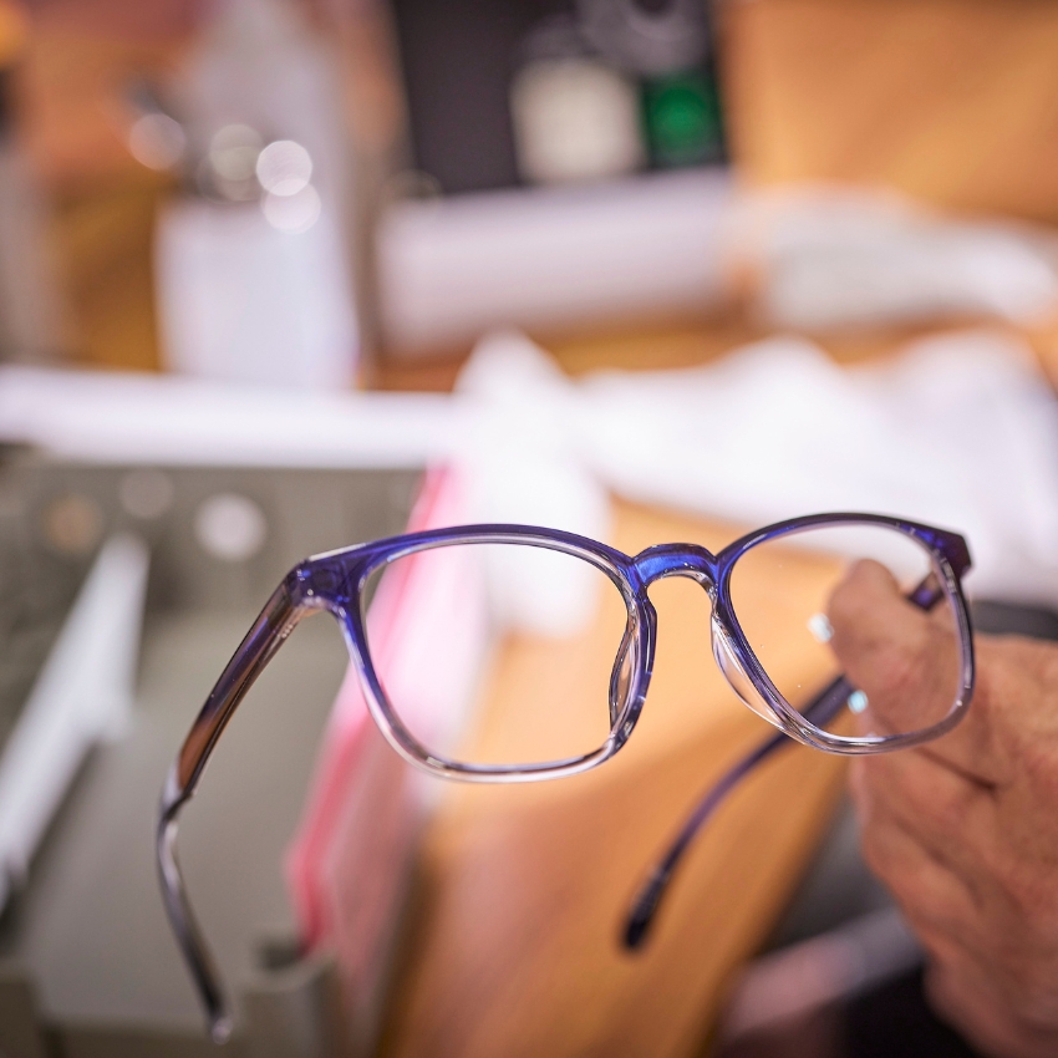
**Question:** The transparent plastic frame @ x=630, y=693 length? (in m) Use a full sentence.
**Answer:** The estimated length of the transparent plastic frame @ x=630, y=693 is 0.15 m.

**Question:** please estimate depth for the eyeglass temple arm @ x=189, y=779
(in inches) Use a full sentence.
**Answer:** Relative to the camera, the eyeglass temple arm @ x=189, y=779 sits at a depth of 13 in.

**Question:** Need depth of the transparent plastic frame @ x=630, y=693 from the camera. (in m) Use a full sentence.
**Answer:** Along the camera's viewing axis, the transparent plastic frame @ x=630, y=693 is 0.33 m out.

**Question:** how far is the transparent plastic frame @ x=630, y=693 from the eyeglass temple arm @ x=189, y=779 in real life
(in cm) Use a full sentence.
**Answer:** Going straight from the eyeglass temple arm @ x=189, y=779 to the transparent plastic frame @ x=630, y=693 covers 9 cm.

